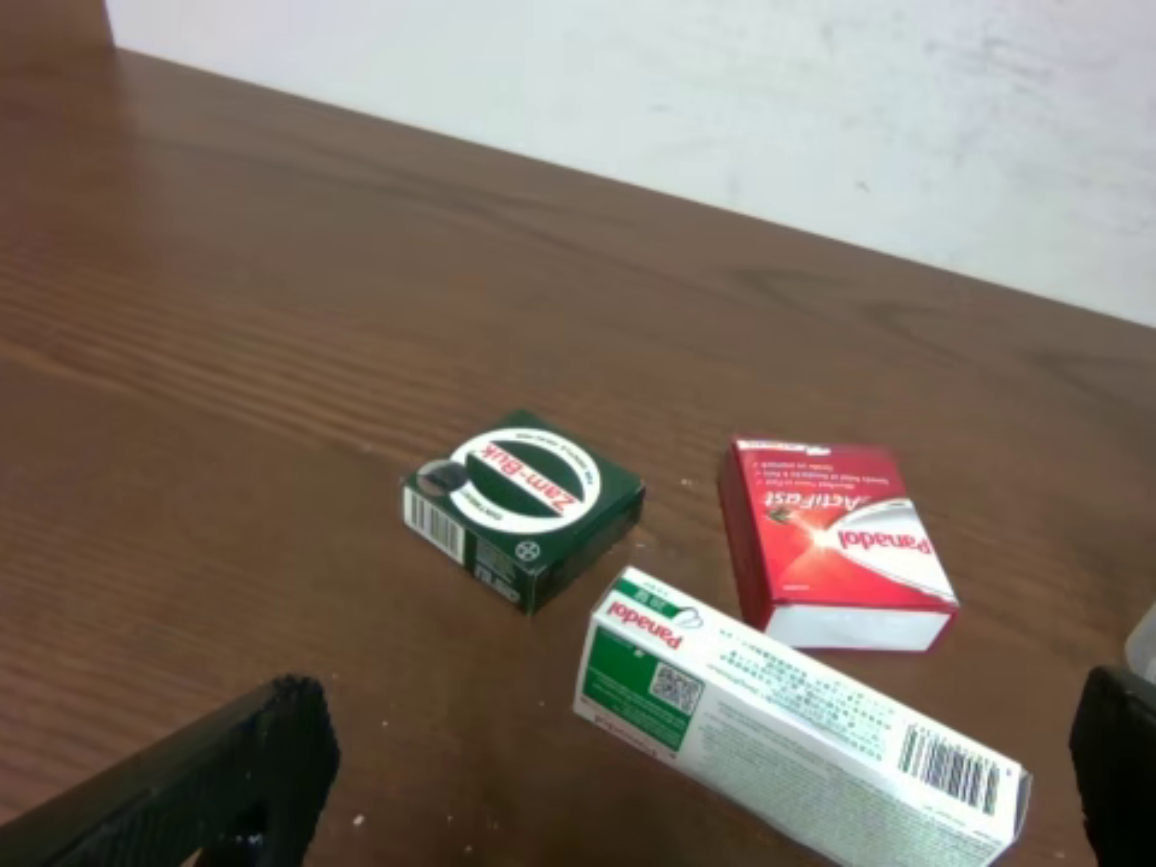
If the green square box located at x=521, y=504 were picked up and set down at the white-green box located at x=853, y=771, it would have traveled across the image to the right.
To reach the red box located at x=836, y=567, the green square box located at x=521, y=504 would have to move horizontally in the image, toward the right.
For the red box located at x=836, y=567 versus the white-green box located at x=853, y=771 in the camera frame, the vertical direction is up.
